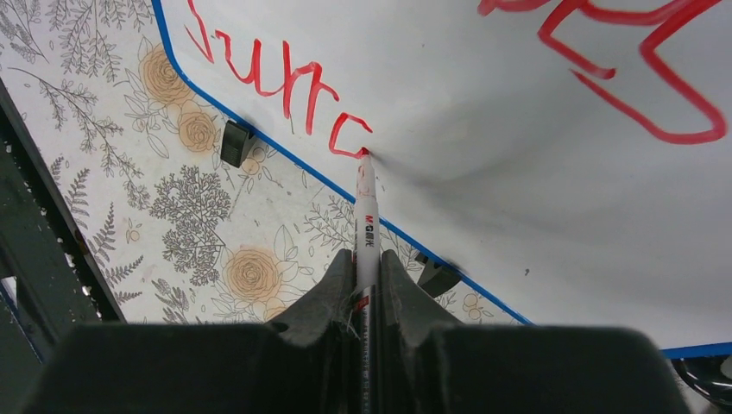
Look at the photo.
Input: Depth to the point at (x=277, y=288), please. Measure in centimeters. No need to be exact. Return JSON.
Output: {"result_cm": 27}
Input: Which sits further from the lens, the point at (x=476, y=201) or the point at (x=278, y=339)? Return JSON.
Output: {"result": "point at (x=476, y=201)"}
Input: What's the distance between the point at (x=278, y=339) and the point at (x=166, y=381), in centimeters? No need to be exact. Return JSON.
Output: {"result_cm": 1}
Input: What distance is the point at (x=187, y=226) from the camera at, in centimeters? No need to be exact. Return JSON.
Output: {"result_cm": 26}
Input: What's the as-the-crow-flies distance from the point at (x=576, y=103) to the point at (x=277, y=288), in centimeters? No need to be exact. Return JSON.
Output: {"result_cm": 22}
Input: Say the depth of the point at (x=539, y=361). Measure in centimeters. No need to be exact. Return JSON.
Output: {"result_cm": 3}
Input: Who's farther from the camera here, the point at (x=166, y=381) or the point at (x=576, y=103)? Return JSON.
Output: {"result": "point at (x=576, y=103)"}
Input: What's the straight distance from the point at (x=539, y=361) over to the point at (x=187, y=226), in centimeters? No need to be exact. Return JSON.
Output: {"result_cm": 27}
